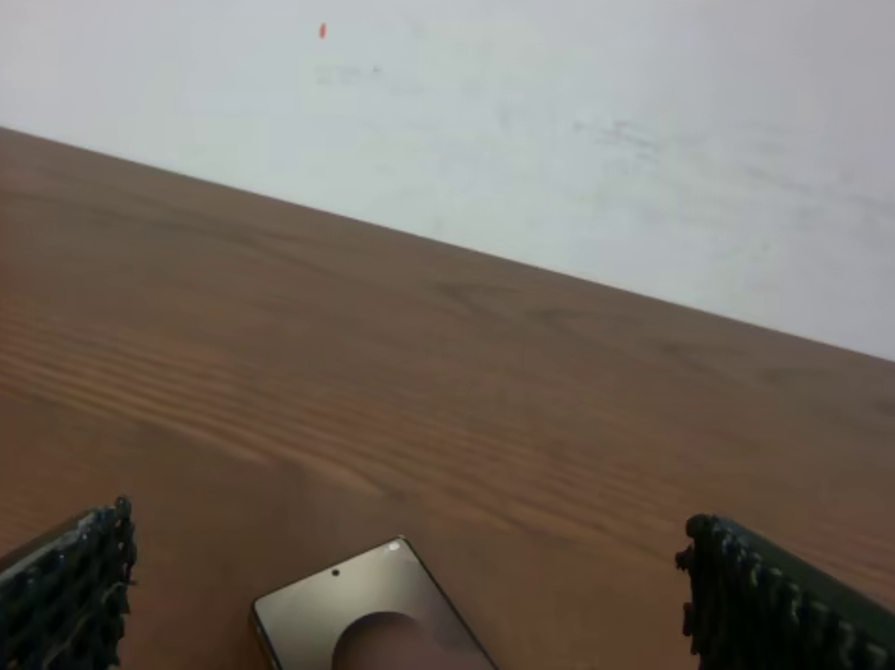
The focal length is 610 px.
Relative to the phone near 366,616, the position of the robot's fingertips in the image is higher.
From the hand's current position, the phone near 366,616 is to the left.
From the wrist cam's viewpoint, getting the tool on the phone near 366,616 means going down.
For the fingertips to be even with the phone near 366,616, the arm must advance 104 millimetres.
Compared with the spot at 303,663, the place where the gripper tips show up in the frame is higher.
